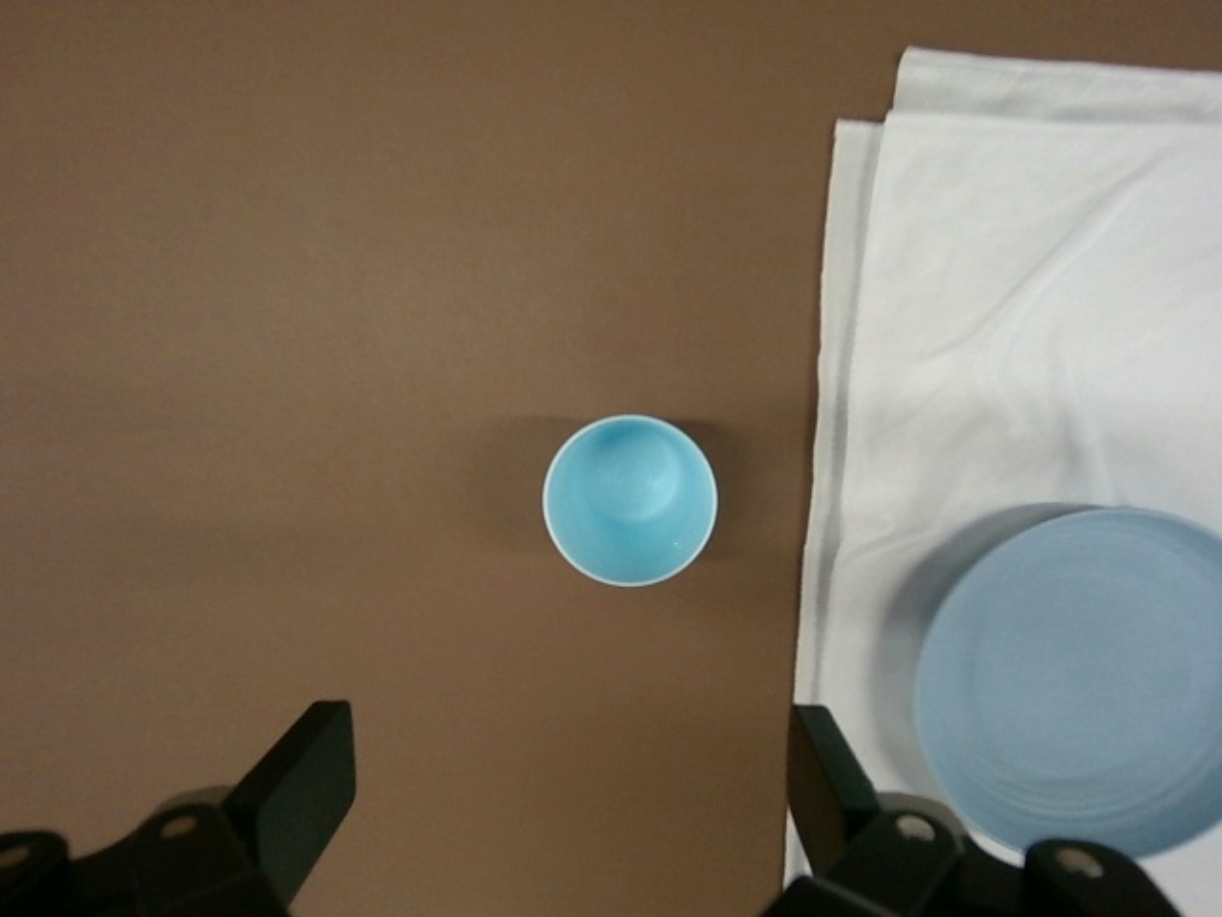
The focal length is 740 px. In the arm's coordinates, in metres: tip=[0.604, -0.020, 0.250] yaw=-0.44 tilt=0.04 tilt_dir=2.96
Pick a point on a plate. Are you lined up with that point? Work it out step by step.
Plate: at (1066, 711)
Going straight down, the gripper lands at: (611, 551)
Gap right in the picture ≈ 0.247 m
Gap up in the picture ≈ -0.102 m
Picture right, in the arm's axes = (cos(yaw), sin(yaw)) = (cos(-0.44), sin(-0.44)) = (0.905, -0.426)
Picture up, in the arm's axes = (-sin(yaw), cos(yaw)) = (0.426, 0.905)
Move = gap right * picture right + gap up * picture up = 0.247 * (0.905, -0.426) + (-0.102) * (0.426, 0.905) = (0.180, -0.198) m
Target = tip + move = (0.604, -0.020) + (0.180, -0.198) = (0.784, -0.218) m
Distance to move = sqrt(0.180^2 + (-0.198)^2) = 0.268 m
Lined up (within 0.02 m)? 0.268 >= 0.02, so no
